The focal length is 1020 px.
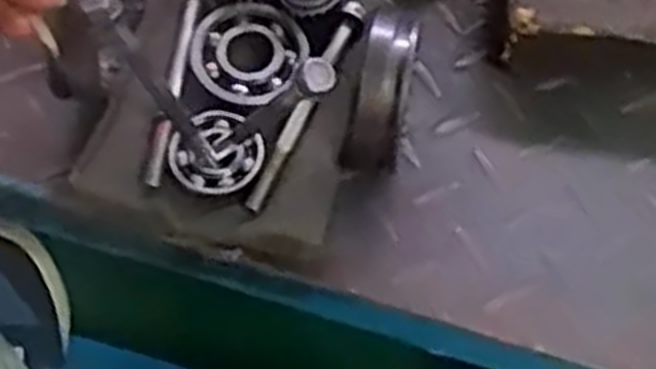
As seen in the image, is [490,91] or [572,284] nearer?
[572,284]

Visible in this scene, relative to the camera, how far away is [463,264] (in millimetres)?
446

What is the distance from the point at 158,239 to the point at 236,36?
9.8 centimetres

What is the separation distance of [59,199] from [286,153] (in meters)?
0.103

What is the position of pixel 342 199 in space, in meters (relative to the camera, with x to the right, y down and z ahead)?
(0.006, 0.006, 0.456)

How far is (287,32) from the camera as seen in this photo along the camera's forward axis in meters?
0.471

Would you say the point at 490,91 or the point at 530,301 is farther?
the point at 490,91

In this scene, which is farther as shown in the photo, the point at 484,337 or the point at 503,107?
the point at 503,107

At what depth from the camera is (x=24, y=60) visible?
491 millimetres

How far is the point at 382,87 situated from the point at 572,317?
0.127 metres

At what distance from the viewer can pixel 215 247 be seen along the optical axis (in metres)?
0.445

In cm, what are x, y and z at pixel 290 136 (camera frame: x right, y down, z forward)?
(-1.6, -2.1, 44.6)

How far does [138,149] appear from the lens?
437 mm

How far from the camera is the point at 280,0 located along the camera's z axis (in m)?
0.463

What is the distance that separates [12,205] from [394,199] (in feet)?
0.575

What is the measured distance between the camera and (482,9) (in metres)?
0.522

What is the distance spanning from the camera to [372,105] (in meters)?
0.411

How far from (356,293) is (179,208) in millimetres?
84

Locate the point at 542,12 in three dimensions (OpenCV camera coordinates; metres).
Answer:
(0.098, -0.079, 0.460)

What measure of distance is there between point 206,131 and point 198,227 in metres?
0.041

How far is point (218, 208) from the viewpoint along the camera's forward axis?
441mm
